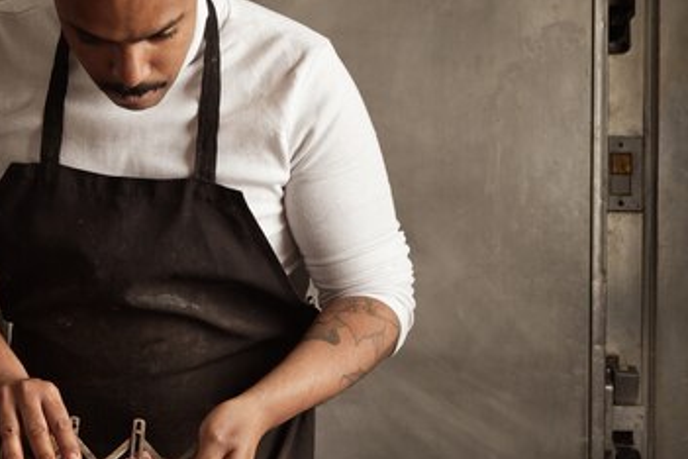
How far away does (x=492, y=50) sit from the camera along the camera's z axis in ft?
9.14

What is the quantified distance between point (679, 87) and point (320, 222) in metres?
1.29

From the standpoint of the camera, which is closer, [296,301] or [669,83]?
[296,301]

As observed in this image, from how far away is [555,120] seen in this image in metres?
2.79

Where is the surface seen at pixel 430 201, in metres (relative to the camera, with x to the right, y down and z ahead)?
(0.17, -0.06, 2.80)

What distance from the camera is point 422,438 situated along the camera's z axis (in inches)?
110

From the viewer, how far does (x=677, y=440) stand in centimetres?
304

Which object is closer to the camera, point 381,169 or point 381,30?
point 381,169

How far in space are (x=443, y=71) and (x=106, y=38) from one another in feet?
3.64

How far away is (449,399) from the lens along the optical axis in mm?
2804

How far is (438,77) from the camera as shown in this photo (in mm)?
2784

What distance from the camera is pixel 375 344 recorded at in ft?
6.51

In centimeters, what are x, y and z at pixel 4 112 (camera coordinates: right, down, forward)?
(-50, -17, 203)

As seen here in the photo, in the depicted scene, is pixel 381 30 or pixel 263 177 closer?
pixel 263 177

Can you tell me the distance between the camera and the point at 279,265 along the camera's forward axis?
2062 millimetres

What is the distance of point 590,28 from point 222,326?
1151 millimetres

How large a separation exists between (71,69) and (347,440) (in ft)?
3.55

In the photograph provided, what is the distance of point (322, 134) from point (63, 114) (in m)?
0.38

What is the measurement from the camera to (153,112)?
200cm

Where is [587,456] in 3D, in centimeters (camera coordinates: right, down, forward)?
(49, 46, 280)

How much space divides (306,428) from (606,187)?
0.98 m
